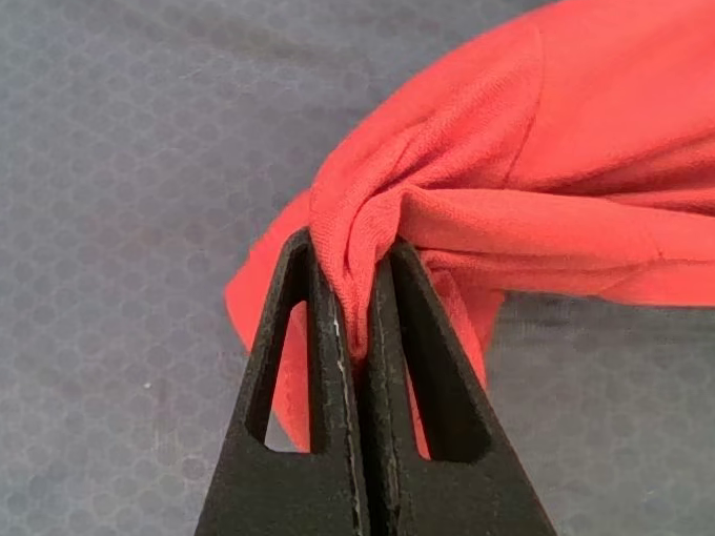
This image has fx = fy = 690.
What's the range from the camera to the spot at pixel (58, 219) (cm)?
20.6
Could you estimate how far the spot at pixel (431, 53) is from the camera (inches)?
8.7
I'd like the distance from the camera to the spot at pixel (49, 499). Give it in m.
0.192
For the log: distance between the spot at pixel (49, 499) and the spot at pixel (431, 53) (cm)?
17.8
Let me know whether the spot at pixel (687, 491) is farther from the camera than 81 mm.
yep
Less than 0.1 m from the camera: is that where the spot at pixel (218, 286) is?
nope
